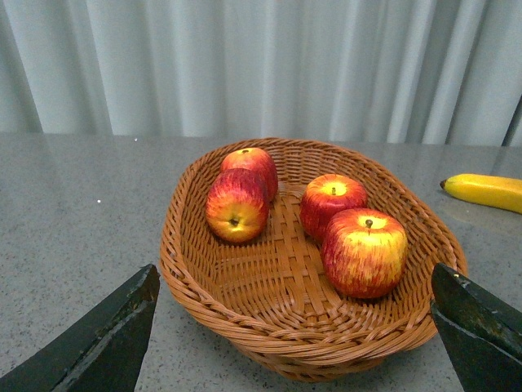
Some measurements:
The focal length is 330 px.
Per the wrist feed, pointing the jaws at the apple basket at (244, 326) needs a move down.
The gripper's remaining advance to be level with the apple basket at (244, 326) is 49 millimeters.
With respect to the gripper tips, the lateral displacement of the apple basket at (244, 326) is 18 millimeters left.
